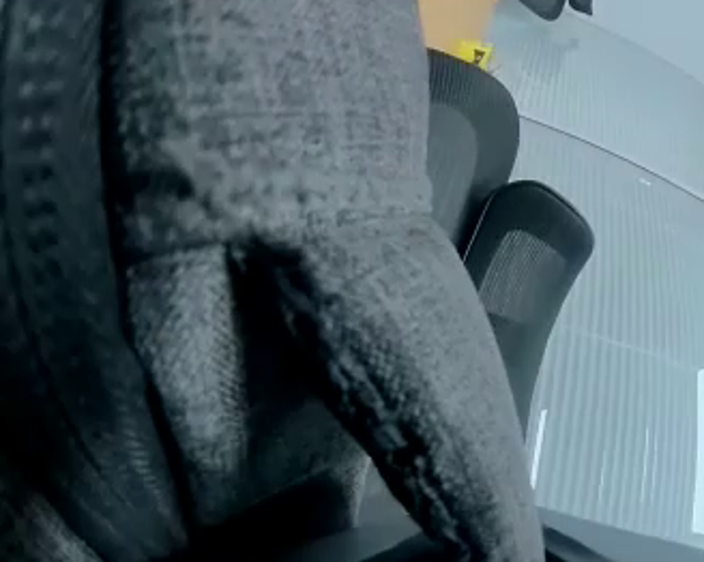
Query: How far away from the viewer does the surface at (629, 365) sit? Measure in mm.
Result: 423 millimetres
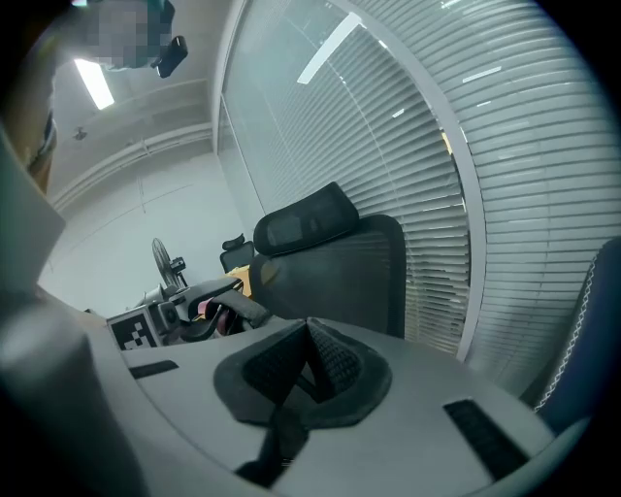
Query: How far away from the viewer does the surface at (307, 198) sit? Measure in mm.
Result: 476 millimetres
